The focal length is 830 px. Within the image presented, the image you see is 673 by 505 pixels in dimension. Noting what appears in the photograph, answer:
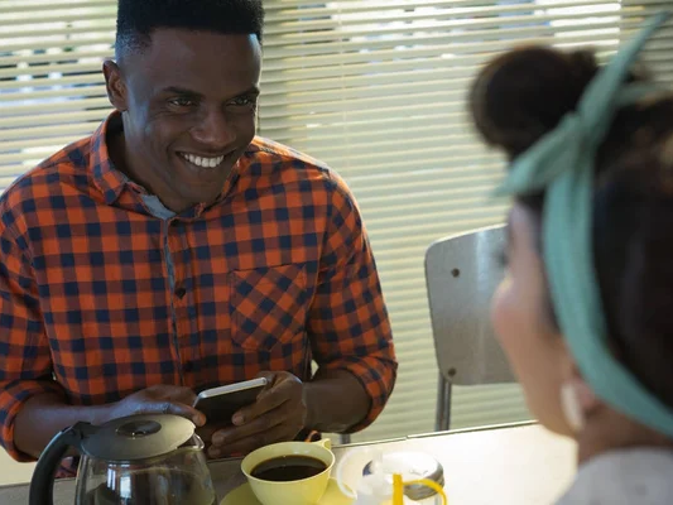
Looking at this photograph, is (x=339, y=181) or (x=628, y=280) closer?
(x=628, y=280)

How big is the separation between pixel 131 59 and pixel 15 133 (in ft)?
2.91

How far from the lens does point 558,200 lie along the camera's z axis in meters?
0.54

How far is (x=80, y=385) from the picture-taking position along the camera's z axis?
1546 mm

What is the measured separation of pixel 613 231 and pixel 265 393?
90cm

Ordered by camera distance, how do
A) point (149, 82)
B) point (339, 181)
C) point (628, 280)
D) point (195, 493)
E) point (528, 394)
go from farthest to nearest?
point (339, 181) > point (149, 82) > point (195, 493) > point (528, 394) > point (628, 280)

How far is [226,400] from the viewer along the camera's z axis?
4.46ft

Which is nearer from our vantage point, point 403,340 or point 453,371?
point 453,371

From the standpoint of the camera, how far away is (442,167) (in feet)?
7.82

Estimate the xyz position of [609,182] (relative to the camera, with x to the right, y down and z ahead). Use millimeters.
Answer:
(170, -44, 517)

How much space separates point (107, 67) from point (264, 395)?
2.12ft

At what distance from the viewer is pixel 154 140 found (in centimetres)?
144

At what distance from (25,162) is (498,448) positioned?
4.95ft

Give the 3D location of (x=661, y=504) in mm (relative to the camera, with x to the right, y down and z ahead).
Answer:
(207, 161, 530)

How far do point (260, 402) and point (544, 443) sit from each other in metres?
0.45

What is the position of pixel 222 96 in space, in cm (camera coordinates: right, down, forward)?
(-19, -26, 139)

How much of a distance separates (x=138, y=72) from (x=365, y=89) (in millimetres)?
977

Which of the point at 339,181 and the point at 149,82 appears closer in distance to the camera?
the point at 149,82

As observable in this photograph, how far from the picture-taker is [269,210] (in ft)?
5.25

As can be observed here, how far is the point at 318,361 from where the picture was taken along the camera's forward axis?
1.70 m

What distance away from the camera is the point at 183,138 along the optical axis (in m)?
1.43

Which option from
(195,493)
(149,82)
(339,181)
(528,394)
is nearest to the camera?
(528,394)

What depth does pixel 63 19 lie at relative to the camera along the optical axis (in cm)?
212
